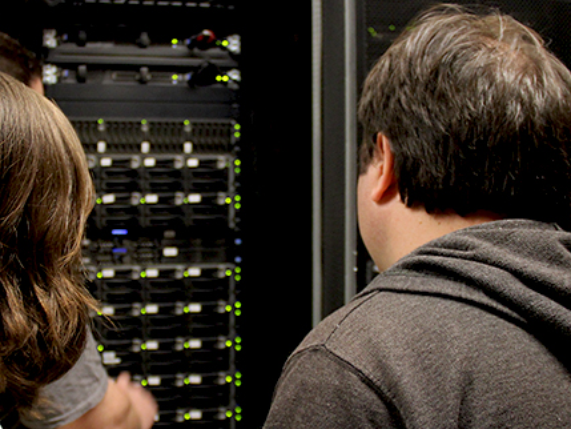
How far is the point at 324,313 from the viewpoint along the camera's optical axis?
125 cm

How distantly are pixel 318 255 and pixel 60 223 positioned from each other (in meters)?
0.68

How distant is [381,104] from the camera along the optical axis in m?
0.98

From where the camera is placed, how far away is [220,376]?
1.79m

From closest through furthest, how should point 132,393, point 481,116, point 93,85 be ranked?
point 481,116
point 132,393
point 93,85

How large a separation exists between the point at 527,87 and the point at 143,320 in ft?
4.11

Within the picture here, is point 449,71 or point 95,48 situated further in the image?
point 95,48

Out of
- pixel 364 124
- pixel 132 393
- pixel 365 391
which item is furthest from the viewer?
pixel 132 393

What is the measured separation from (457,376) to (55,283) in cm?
52

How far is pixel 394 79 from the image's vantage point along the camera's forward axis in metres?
0.96

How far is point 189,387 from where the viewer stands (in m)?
1.76

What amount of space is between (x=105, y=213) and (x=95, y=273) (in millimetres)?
188

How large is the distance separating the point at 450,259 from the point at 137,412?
0.97 metres

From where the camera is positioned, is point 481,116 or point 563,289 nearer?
point 563,289

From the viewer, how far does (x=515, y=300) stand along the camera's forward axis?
0.72 m

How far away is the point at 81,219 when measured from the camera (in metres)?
0.77

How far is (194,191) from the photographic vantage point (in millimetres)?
1800

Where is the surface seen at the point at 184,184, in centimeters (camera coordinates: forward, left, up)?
(178, 32, 9)

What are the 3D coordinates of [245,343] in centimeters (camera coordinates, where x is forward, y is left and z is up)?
(182, 13, -41)

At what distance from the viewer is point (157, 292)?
1.74 m

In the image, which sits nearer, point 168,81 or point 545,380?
point 545,380

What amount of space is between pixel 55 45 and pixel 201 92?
0.47 meters

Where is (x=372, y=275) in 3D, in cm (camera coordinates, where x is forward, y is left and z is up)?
(146, -21, -15)
